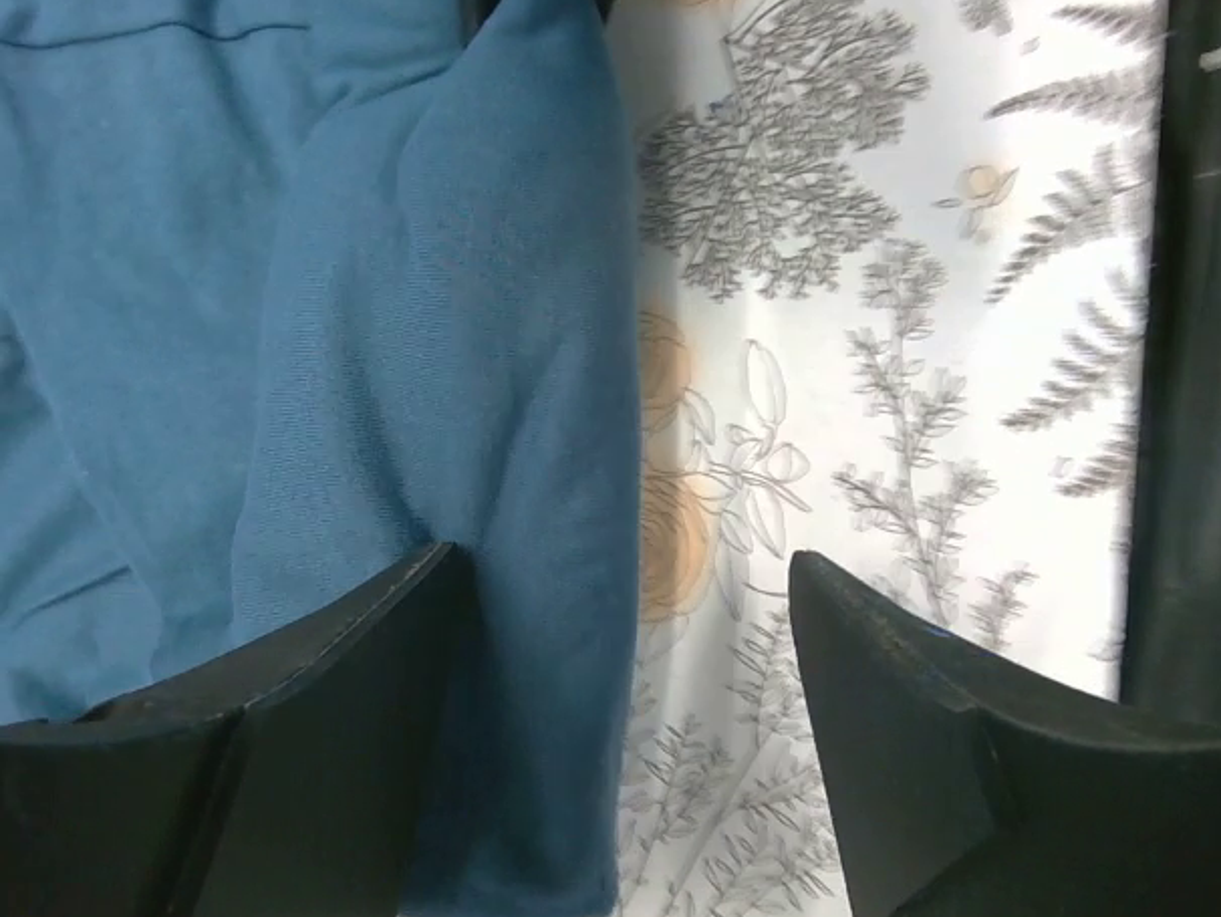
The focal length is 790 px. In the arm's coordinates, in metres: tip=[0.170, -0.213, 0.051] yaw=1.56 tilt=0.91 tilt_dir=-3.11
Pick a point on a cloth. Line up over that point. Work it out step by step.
Cloth: at (319, 242)
Where the gripper would land: (621, 566)
Error right in the picture ≈ -0.057 m
Error up in the picture ≈ 0.059 m
Picture right, in the arm's axes = (cos(yaw), sin(yaw)) = (cos(1.56), sin(1.56)) = (0.011, 1.000)
Picture up, in the arm's axes = (-sin(yaw), cos(yaw)) = (-1.000, 0.011)
Move = error right · picture right + error up · picture up = -0.057 · (0.011, 1.000) + 0.059 · (-1.000, 0.011) = (-0.060, -0.056) m
New position = tip + move = (0.170, -0.213) + (-0.060, -0.056) = (0.110, -0.269) m
Length of the move = √((-0.060)² + (-0.056)²) = 0.082 m
Lined up already (within 0.02 m)? 0.082 ≥ 0.02, so no
